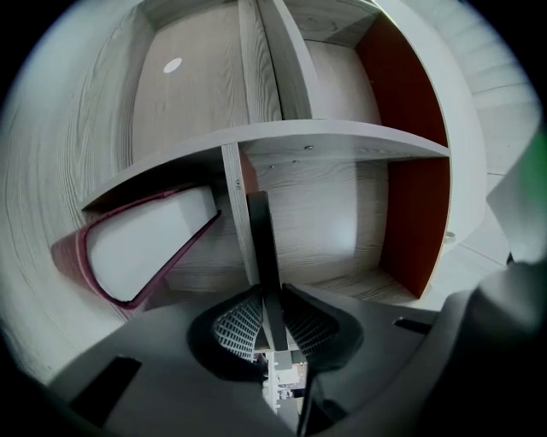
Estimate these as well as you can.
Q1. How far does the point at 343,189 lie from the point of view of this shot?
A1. 8.7 inches

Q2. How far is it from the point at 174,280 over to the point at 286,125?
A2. 13.8 inches

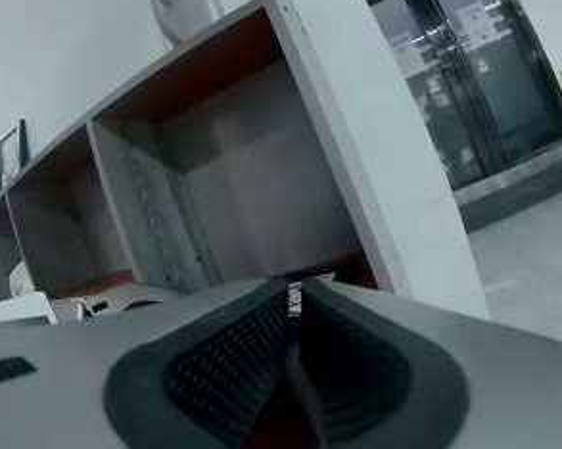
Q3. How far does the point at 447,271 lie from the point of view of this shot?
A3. 13.3 inches

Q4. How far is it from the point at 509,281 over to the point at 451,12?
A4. 103.5 inches

